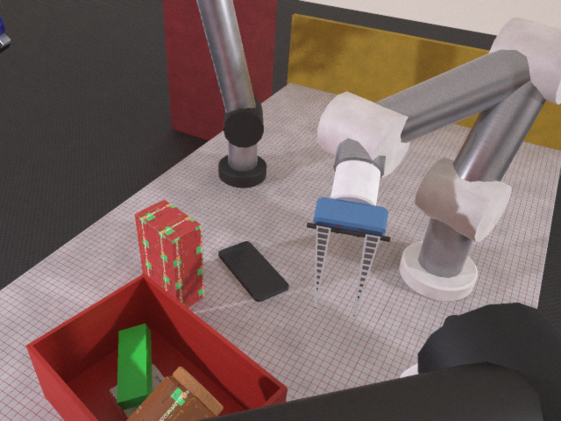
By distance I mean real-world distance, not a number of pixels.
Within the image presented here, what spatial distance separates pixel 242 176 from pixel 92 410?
0.633 metres

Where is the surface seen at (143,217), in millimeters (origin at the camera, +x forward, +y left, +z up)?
(830, 230, -11)

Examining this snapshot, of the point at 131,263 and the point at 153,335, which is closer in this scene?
the point at 153,335

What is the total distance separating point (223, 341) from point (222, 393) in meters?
0.117

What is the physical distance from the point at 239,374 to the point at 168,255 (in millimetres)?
227

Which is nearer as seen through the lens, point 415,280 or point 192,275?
point 192,275

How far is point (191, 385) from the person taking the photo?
22.82 inches

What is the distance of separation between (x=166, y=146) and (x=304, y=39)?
117.3 centimetres

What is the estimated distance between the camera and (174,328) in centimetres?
79.2

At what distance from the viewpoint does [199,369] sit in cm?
79.6

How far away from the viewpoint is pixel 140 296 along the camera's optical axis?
80.5 centimetres

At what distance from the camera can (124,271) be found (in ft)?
3.165

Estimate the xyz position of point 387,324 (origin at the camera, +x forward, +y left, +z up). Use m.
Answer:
(0.906, -0.189, -0.202)

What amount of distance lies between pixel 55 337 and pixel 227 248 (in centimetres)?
40.5

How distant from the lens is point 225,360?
720 millimetres

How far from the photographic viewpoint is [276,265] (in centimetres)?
100.9

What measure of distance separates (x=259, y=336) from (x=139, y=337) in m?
0.208

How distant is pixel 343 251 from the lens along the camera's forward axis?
3.472 ft

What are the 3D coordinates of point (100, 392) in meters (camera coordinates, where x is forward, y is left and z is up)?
(0.750, 0.274, -0.277)

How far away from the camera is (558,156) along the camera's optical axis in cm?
144.8
